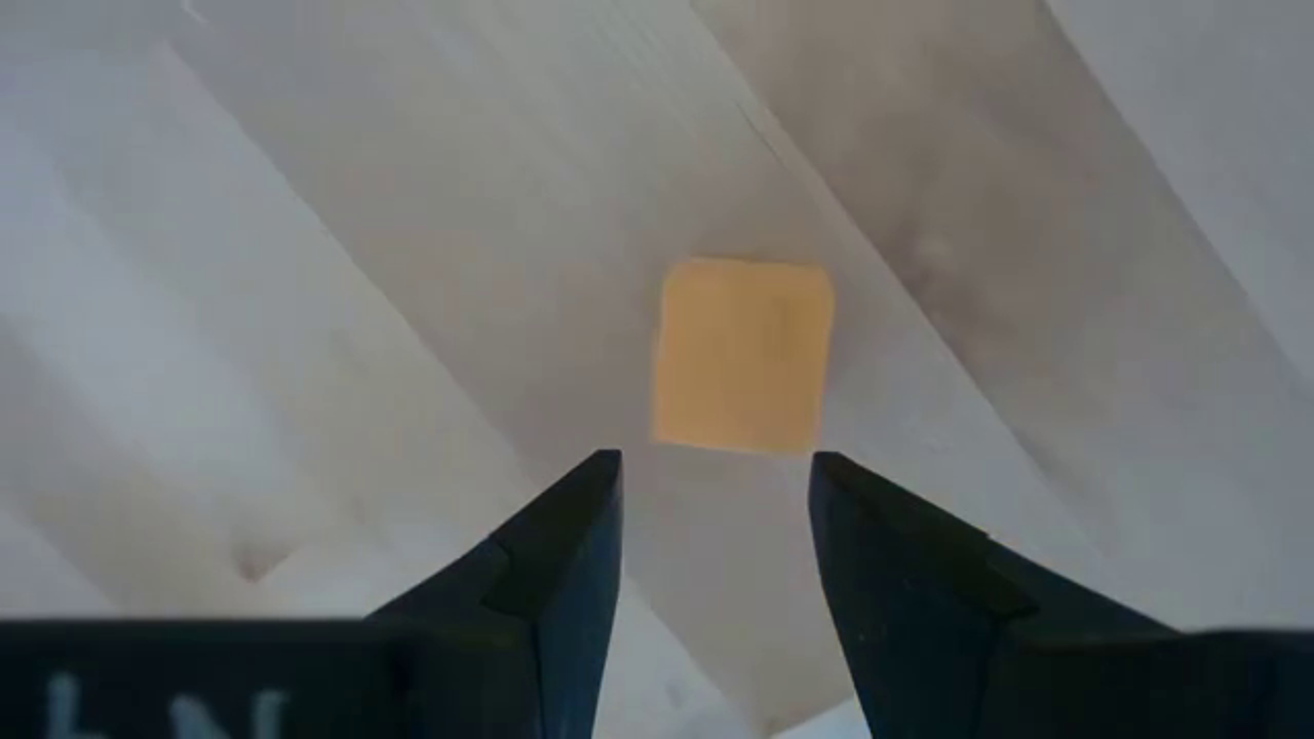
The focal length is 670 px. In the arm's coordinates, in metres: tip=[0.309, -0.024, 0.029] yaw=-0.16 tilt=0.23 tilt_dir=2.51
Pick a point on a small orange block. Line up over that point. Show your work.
Small orange block: at (744, 354)
Where the gripper would land: (725, 445)
Error right in the image ≈ 0.003 m
Error up in the image ≈ 0.018 m
Image right, in the arm's axes = (cos(yaw), sin(yaw)) = (cos(-0.16), sin(-0.16)) = (0.987, -0.159)
Image up, in the arm's axes = (-sin(yaw), cos(yaw)) = (0.159, 0.987)
Move = error right × image right + error up × image up = 0.003 × (0.987, -0.159) + 0.018 × (0.159, 0.987) = (0.006, 0.017) m
New position = tip + move = (0.309, -0.024) + (0.006, 0.017) = (0.315, -0.007) m
Length of the move = √(0.006² + 0.017²) = 0.018 m
Lined up to begin with (within 0.02 m)? 0.018 < 0.02, so yes
